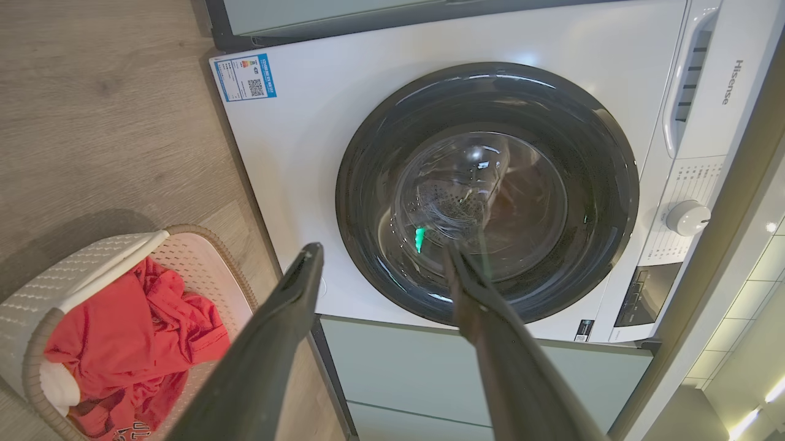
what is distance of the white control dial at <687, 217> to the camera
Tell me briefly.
42.9 cm or so.
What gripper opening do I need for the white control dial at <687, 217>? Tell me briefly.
5.4 cm
